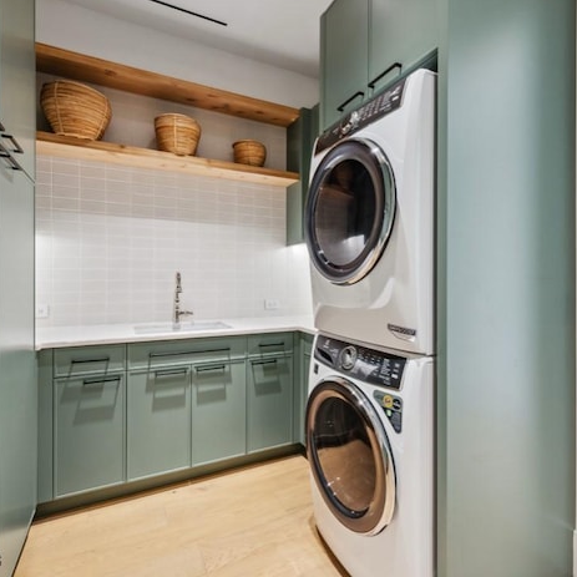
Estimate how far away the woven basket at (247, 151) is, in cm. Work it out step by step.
Endpoints: (232, 152), (266, 152)
Actual size ≈ 24.5 cm
Size in the image = 266 - 232 = 34 px
Focal length ≈ 370 px
Depth = focal length · actual size / size in the image = 370 · 24.5 / 34 = 266.6 cm
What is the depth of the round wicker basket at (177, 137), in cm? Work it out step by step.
Endpoints: (155, 134), (200, 134)
Actual size ≈ 29.0 cm
Size in the image = 200 - 155 = 45 px
Depth = focal length · actual size / size in the image = 370 · 29.0 / 45 = 238.4 cm
